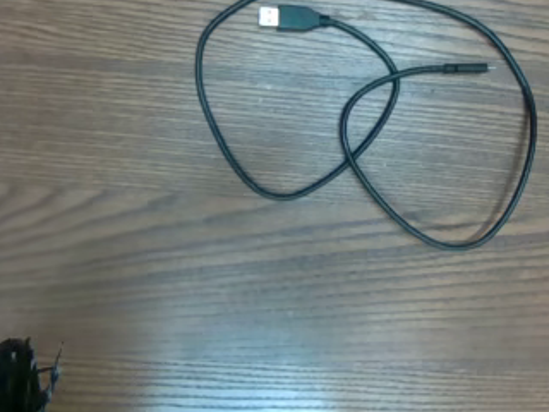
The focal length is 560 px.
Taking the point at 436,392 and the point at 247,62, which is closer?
the point at 247,62

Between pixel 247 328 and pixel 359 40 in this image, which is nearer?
pixel 359 40

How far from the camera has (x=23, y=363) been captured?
0.317ft

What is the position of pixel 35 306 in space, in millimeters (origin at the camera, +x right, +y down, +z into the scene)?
(-169, 71, 411)

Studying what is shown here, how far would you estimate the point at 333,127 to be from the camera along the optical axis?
15.33 inches

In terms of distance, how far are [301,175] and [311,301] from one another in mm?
91

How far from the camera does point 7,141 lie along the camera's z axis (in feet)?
1.29

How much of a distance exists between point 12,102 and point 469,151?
0.32m

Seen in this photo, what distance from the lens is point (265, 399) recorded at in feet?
1.37

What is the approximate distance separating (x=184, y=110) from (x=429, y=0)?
188 mm

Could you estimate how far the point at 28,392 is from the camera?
0.10 meters

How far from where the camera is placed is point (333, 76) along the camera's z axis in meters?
0.38

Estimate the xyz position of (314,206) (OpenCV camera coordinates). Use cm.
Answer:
(2.9, 0.0, 39.8)

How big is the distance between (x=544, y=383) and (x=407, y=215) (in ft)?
0.55

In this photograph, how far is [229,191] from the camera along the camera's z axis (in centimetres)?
39.7

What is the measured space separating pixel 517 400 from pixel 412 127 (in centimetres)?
22.2

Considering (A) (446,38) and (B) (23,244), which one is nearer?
(A) (446,38)

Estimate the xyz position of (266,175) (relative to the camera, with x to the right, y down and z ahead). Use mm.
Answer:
(-5, -22, 395)

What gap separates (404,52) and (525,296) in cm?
20.0

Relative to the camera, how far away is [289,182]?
0.40m

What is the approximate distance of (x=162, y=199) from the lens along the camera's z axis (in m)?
0.40
